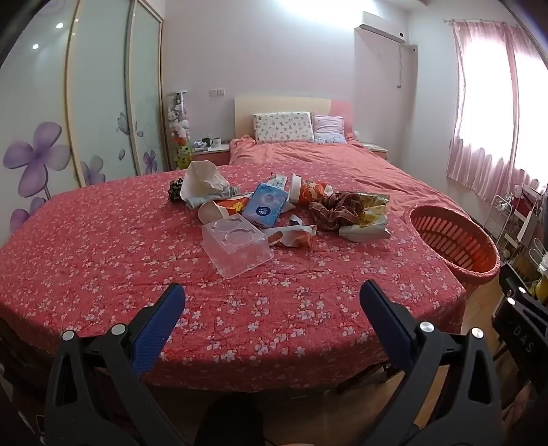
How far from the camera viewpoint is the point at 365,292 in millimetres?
99

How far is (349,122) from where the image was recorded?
2402 millimetres

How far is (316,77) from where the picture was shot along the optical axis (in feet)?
6.993

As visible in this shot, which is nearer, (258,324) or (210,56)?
(258,324)

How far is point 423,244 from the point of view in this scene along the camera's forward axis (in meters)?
0.293

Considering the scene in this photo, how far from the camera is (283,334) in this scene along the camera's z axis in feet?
0.591

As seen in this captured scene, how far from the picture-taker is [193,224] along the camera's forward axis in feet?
1.131

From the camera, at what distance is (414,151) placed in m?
2.533

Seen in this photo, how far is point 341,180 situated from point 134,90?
6.243ft

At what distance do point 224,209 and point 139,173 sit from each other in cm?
177.8

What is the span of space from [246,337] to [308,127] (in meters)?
2.406

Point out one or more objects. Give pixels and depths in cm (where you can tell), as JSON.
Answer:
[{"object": "crumpled white paper bag", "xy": [202, 180], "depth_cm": 35.3}, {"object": "brown checked cloth", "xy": [337, 207], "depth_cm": 33.2}, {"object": "red floral table cover", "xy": [102, 260], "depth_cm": 25.0}, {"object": "yellow wrapper", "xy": [368, 219], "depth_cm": 30.8}, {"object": "red snack cup", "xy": [310, 191], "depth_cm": 37.4}, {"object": "clear plastic tray", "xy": [236, 248]}]

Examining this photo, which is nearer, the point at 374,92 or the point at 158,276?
the point at 158,276

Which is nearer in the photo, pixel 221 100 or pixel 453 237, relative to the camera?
pixel 453 237

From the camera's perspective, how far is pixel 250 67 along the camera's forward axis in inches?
77.74

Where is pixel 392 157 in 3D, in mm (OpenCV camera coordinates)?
(1883, -1042, 2847)

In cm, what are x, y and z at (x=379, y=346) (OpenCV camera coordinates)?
(12.1, 13.9, 18.8)

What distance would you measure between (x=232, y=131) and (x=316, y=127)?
3.303ft
